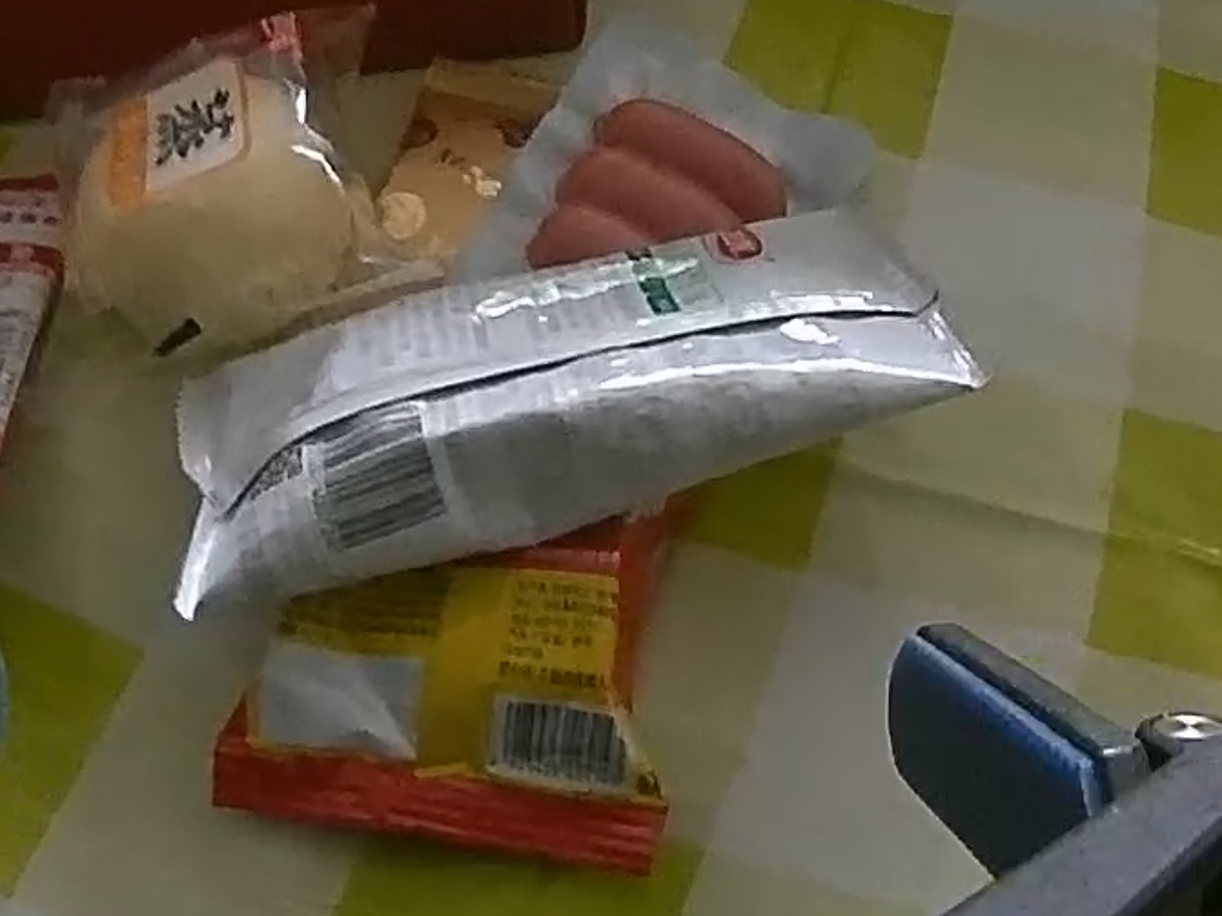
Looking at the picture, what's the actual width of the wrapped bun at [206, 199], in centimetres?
6.0
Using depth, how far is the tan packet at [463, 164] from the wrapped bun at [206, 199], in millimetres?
67
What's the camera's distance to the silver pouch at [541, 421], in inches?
8.6
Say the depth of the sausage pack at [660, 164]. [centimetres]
28.8
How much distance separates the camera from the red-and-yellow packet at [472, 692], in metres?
0.216
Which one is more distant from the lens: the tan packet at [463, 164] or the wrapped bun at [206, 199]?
tan packet
